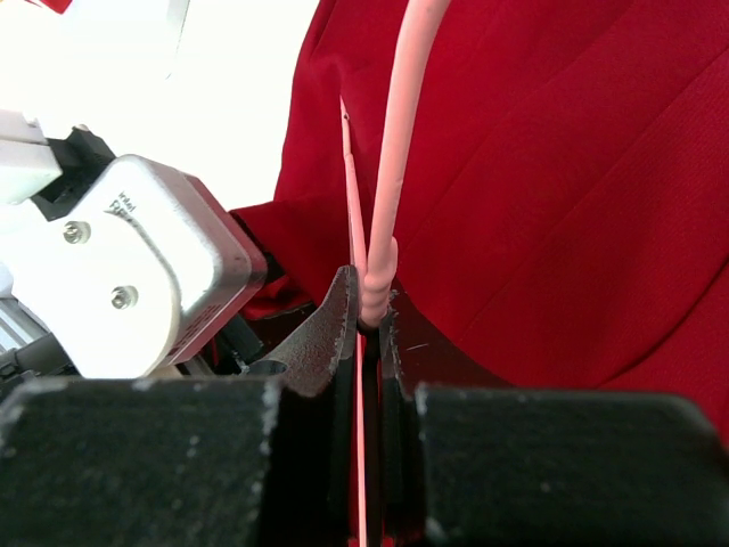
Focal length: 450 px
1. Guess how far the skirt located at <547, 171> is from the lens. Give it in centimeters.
24.5 centimeters
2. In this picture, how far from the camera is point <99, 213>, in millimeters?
115 millimeters
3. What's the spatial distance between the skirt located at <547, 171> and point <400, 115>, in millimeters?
179 millimeters
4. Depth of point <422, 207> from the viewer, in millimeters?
275 millimeters
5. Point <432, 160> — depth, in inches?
10.9 inches
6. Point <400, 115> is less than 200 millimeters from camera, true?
yes
